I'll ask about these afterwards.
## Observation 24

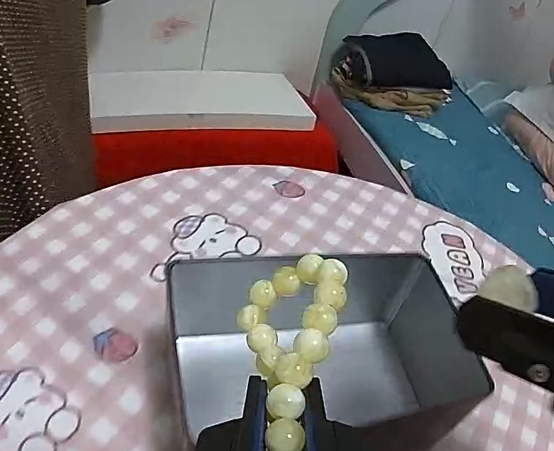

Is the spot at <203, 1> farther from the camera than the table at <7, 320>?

yes

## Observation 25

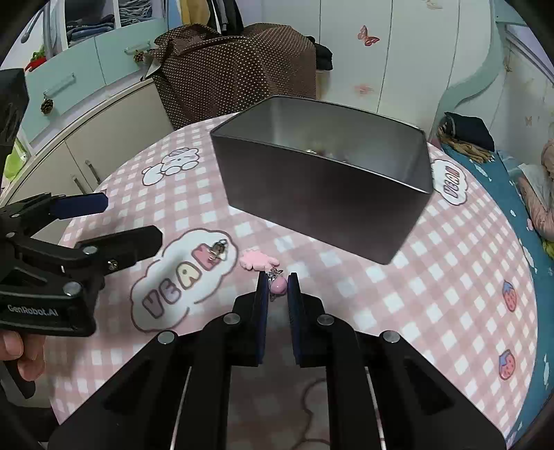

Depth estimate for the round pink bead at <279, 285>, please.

12.7 centimetres

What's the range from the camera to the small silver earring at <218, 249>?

15.1 centimetres

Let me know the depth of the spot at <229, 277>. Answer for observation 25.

13.6 centimetres

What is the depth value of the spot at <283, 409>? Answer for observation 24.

10.4 centimetres

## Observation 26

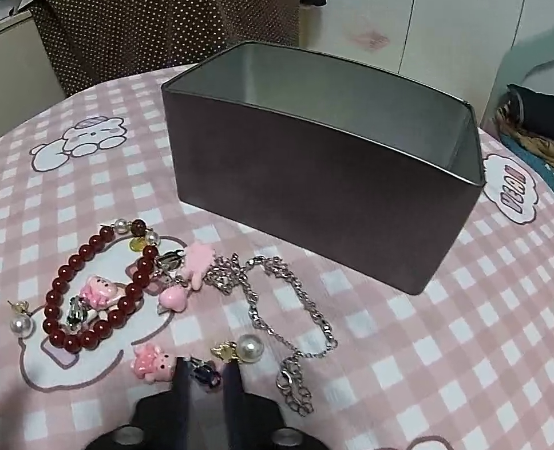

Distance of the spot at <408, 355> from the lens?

13.9 centimetres

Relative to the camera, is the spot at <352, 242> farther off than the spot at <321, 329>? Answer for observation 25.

yes

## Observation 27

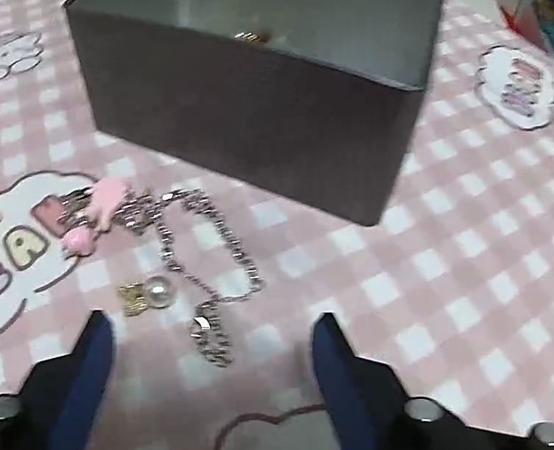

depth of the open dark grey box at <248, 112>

15.8 centimetres

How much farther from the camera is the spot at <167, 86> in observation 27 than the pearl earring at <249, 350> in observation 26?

3.5 centimetres

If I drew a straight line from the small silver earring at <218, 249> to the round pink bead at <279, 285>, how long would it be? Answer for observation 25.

5.3 centimetres

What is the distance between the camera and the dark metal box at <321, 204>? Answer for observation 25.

12.6 centimetres

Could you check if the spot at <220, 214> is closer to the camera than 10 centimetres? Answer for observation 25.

no

